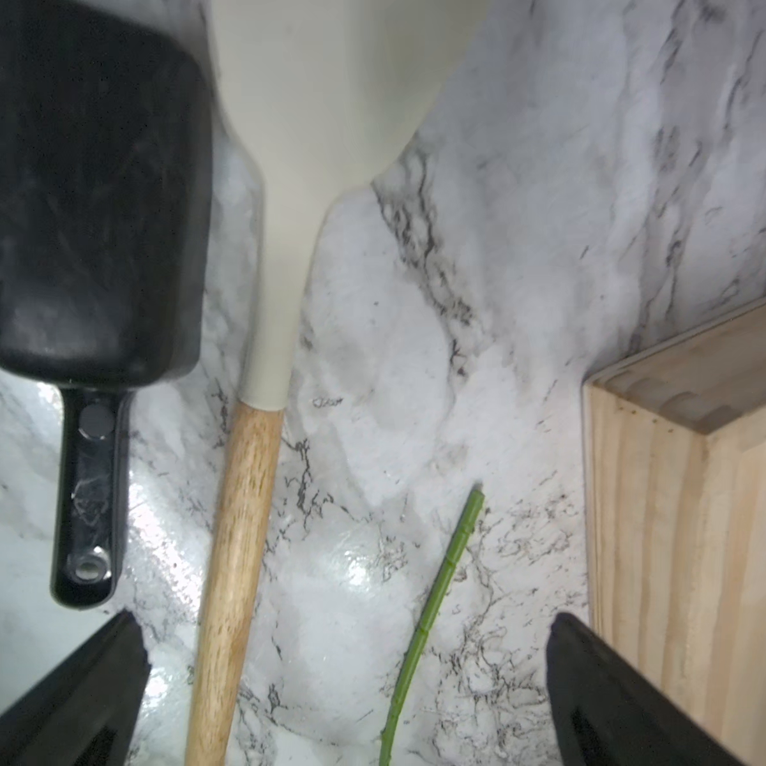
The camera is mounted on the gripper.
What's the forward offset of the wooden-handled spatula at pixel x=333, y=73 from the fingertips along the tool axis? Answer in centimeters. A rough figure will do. 6 cm
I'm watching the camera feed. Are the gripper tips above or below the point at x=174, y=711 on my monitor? above
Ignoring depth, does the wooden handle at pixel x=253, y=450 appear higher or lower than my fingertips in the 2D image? higher
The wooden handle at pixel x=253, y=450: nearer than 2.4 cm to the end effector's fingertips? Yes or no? no
